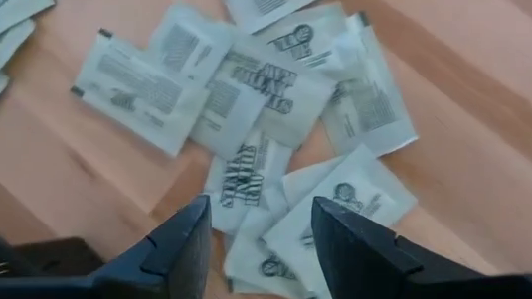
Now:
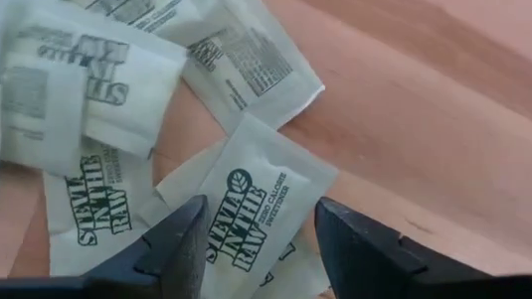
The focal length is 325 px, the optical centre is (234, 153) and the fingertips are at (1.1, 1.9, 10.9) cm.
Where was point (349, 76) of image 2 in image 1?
[437, 134]
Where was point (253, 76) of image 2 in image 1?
[365, 116]
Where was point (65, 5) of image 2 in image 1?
[257, 41]
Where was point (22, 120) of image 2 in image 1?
[210, 114]
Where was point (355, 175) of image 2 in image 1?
[422, 206]
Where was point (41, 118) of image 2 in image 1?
[224, 115]
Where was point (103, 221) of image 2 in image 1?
[241, 192]
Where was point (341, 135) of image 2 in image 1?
[419, 175]
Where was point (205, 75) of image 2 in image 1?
[331, 107]
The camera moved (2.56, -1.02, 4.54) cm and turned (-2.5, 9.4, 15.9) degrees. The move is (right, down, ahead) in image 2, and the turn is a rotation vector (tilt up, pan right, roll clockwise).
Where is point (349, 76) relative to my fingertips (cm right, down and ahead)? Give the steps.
Same point in image 1: (437, 134)
Lens distortion: too large to triangulate
Depth: about 11.1 cm
Right of the camera = (x - centre x) * depth / focal length = (349 - 234) * 11.1 / 325 = 3.9 cm
Down from the camera = (y - centre y) * depth / focal length = (76 - 153) * 11.1 / 325 = -2.6 cm
Offset = (right, down, depth) - fingertips = (3.9, -2.6, 11.1) - (1.1, 1.9, 10.9) = (2.8, -4.5, 0.2) cm
Between the fingers? no
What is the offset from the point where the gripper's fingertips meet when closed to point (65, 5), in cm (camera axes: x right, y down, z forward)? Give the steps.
Same point in image 1: (257, 41)
Lens distortion: small
Without the rotation = (257, 41) rotated by (2.5, -9.4, -15.9) degrees = (170, 29)
Shift in x = 170 - 65 = 105 px
Pixels from centre = 170 - 234 = -64 px
Depth = (focal length * move right - pixels from centre * move ahead) / shift = (325 * 2.56 - (-64) * 4.54) / 105 = (832 - (-290.56)) / 105 = 1122.56 / 105 = 10.7 cm
Right of the camera = (x - centre x) * depth / focal length = (65 - 234) * 10.7 / 325 = -5.6 cm
Down from the camera = (y - centre y) * depth / focal length = (5 - 153) * 10.7 / 325 = -4.9 cm
Offset = (right, down, depth) - fingertips = (-5.6, -4.9, 10.7) - (1.1, 1.9, 10.9) = (-6.7, -6.8, -0.2) cm
Between the fingers? no
